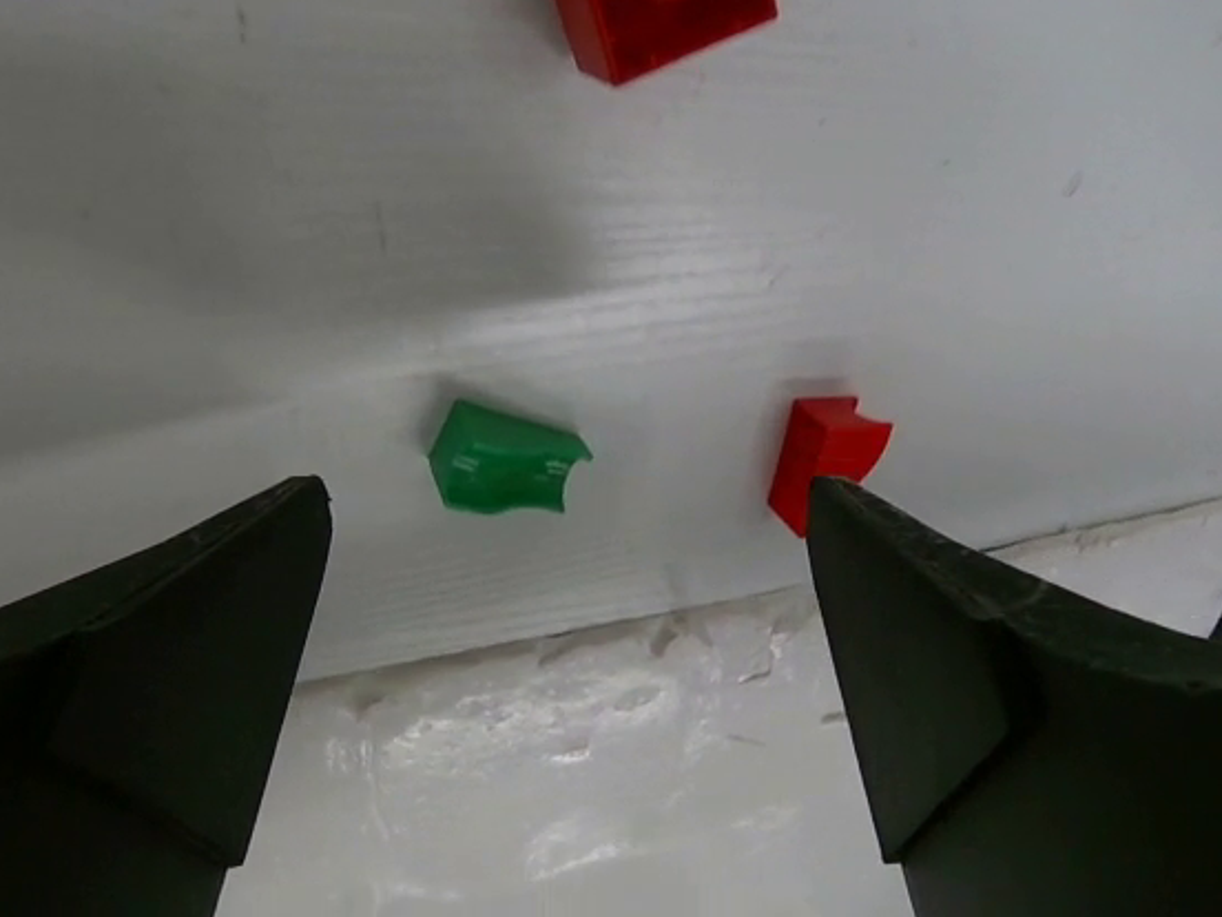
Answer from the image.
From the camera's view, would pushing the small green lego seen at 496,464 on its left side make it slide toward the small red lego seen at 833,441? Yes.
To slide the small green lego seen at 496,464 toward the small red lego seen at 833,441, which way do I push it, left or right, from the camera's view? Right.
